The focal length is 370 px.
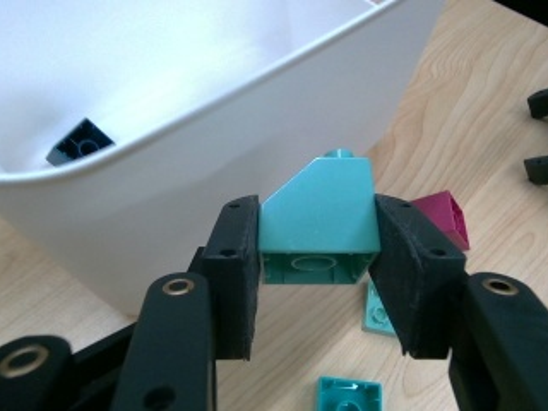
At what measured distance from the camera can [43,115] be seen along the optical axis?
25.9 cm

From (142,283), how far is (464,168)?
25.6cm

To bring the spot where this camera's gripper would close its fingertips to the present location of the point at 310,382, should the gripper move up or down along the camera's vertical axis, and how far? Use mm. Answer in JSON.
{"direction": "down", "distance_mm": 91}

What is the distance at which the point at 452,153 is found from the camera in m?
0.304

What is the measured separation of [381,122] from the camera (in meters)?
0.258

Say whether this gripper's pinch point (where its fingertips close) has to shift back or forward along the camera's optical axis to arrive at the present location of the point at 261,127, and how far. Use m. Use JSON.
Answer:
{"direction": "forward", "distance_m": 0.028}

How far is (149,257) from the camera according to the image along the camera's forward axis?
157 mm

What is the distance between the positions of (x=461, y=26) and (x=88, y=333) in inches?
18.18

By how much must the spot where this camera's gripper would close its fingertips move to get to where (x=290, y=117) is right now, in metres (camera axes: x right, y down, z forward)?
(-0.005, -0.044, 0.038)

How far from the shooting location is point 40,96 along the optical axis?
0.820 feet

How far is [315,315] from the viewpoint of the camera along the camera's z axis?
0.741 ft

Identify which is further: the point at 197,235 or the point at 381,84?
the point at 381,84

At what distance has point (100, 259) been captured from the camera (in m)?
0.139

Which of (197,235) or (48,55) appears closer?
(197,235)

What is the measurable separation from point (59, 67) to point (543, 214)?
362 mm

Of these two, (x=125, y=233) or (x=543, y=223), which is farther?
(x=543, y=223)

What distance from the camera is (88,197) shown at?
0.106m

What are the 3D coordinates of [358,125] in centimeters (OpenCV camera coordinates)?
(5.2, -4.9, 22.7)

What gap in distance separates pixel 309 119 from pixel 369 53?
0.039 m

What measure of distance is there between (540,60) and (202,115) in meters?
0.424

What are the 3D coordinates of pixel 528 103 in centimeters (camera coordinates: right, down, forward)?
(22.6, -9.1, 32.4)

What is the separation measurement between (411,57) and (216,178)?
0.464 ft

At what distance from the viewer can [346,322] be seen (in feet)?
0.737

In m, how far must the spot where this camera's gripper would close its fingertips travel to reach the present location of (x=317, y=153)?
0.102

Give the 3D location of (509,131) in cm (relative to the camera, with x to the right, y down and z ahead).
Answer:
(20.8, -6.6, 32.3)

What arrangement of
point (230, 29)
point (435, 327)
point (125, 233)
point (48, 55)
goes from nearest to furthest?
point (435, 327), point (125, 233), point (48, 55), point (230, 29)

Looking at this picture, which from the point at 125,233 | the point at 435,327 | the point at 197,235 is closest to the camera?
the point at 435,327
